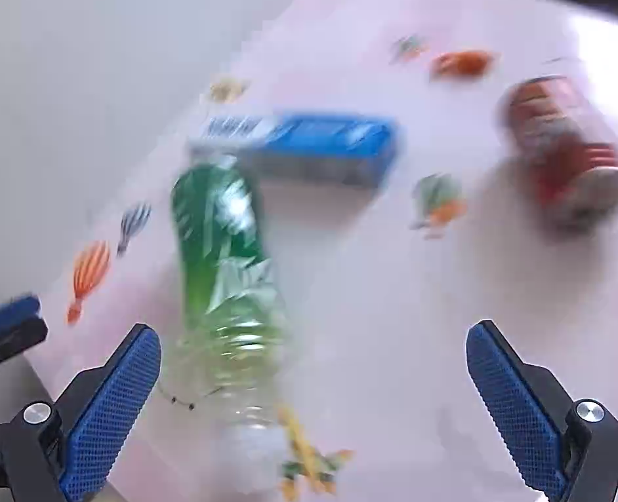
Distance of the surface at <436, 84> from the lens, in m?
I'd say 0.296 m.
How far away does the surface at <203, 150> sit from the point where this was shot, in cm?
31.8 cm or so.
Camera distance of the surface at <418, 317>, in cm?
The depth is 20.7 cm.
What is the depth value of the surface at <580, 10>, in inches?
I'd estimate 11.2 in.
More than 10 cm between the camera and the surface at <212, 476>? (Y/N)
Y
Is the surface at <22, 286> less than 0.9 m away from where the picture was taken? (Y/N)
Y
